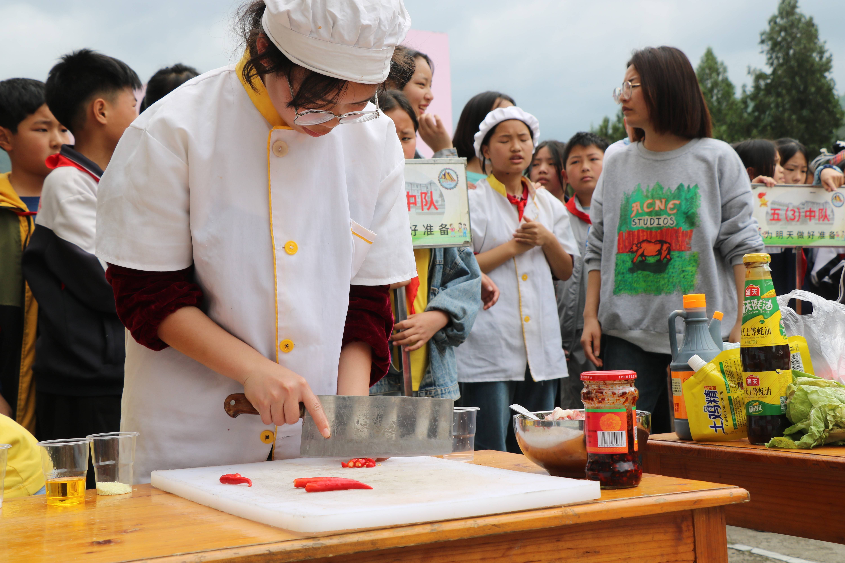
the cleaver knife how wide Maybe 0.08 metres.
width of the yellow seasoning bottle at column 763, row 354? I'd say 0.08 metres.
Edge to edge, how wide is the glass jar of chili sauce? 0.07 metres or so.
Measure the glass jar of chili sauce at column 611, row 428 to the metal mixing bowl at column 564, row 441, straight line. I get 0.09 metres.
